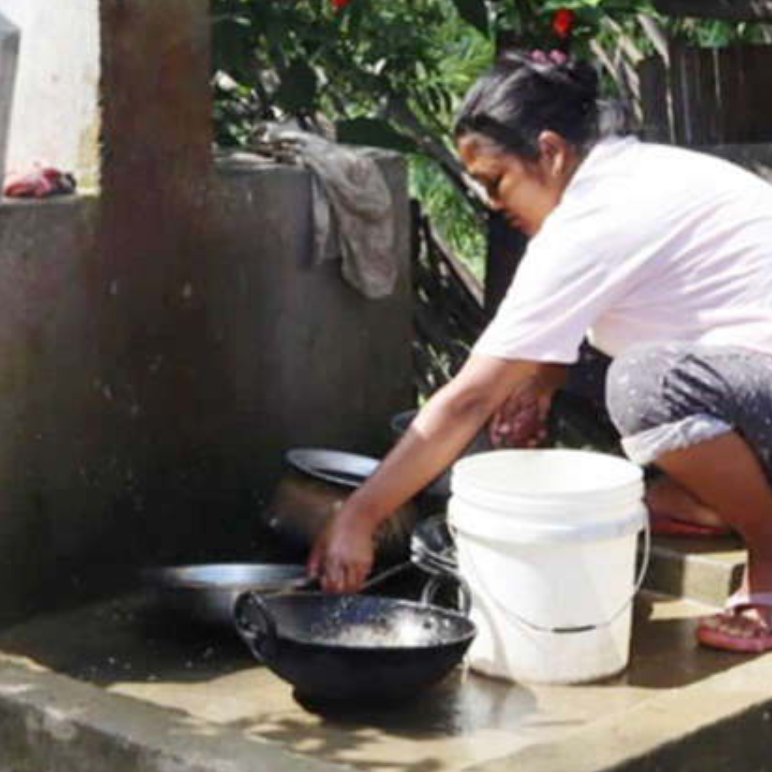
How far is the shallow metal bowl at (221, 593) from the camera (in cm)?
471.9
